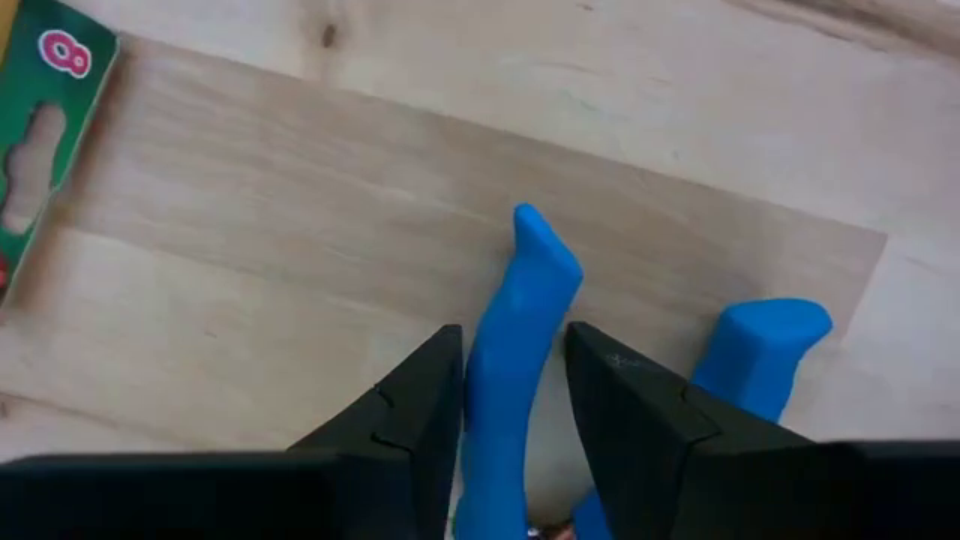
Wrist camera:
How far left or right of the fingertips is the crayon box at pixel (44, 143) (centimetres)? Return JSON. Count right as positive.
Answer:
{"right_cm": -10.2}
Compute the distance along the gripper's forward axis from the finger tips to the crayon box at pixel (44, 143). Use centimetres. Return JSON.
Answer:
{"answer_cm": 0.9}
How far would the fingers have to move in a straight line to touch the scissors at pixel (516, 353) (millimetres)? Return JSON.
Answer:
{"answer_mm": 9}
